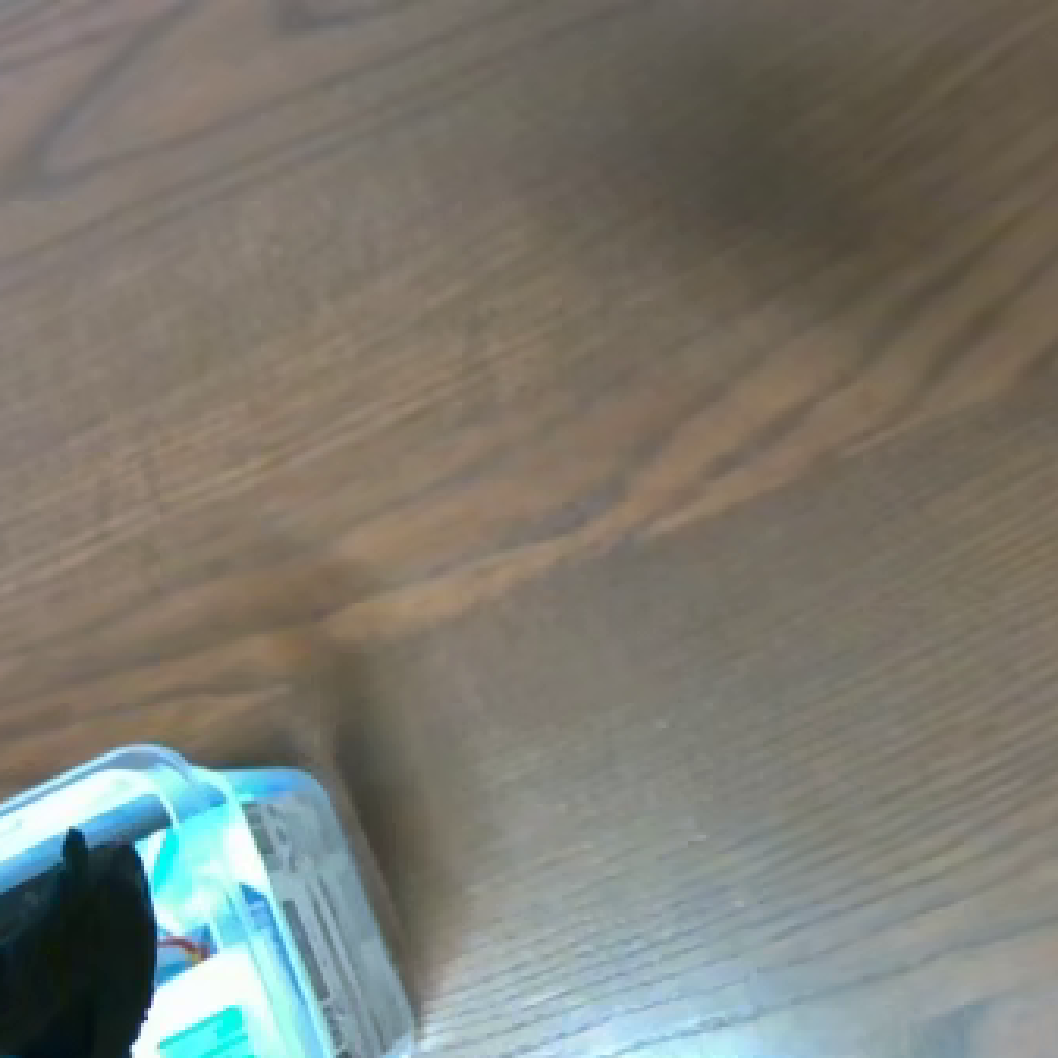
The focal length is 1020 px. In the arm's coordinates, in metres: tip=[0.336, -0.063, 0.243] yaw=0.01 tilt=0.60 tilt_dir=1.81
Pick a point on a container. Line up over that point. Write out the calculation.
Container: pixel (274, 1037)
Going straight down, the gripper lands at: (776, 782)
Gap right in the image ≈ -0.142 m
Gap up in the image ≈ -0.072 m
Image right, in the arm's axes = (cos(yaw), sin(yaw)) = (cos(0.01), sin(0.01)) = (1.000, 0.010)
Image up, in the arm's axes = (-sin(yaw), cos(yaw)) = (-0.010, 1.000)
Move = gap right · image right + gap up · image up = -0.142 · (1.000, 0.010) + (-0.072) · (-0.010, 1.000) = (-0.141, -0.073) m
Target = tip + move = (0.336, -0.063) + (-0.141, -0.073) = (0.195, -0.136) m
Distance to move = √((-0.141)² + (-0.073)²) = 0.159 m
Lined up before the move (within 0.02 m)? 0.159 ≥ 0.02, so no
